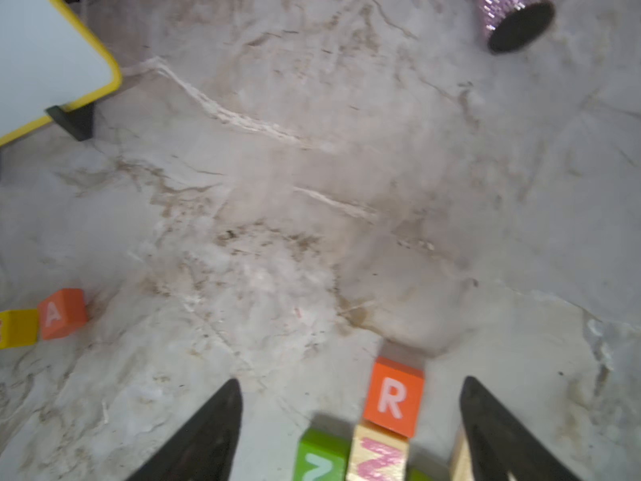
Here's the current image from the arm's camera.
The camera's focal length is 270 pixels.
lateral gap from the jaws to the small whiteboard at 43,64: 256 mm to the left
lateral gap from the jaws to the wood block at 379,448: 15 mm to the right
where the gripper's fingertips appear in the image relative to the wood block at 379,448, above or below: above
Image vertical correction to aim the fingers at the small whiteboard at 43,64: up
